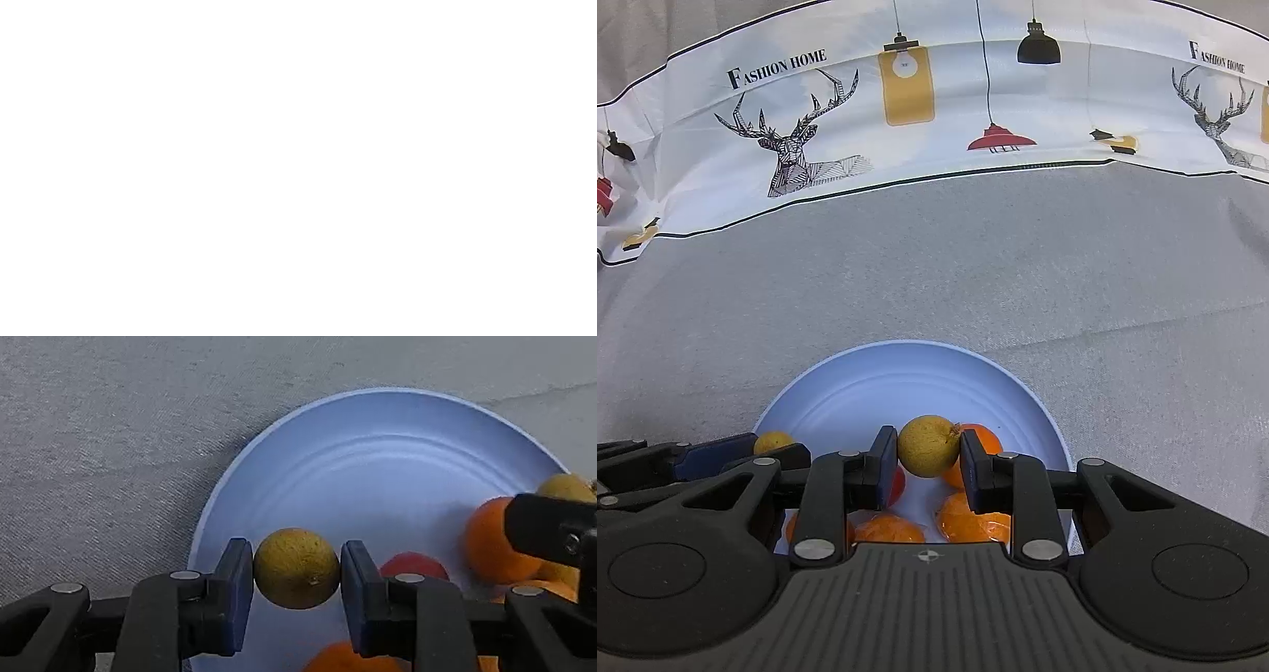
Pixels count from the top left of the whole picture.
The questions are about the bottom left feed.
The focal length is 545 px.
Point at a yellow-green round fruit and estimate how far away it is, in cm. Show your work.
Pixel: (297, 569)
Edge pixels: (296, 527), (296, 610)
Size in the image = 610 - 527 = 83 px
Physical size ≈ 2.3 cm
Distance from the camera = focal length × physical size / size in the image = 545 × 2.3 / 83 = 15.1 cm
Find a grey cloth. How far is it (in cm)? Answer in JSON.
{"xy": [22, 372], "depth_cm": 23.1}
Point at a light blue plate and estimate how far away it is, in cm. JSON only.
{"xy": [373, 459], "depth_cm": 24.2}
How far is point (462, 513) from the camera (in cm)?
24.0
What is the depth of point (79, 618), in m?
0.088
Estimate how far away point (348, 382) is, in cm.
27.2
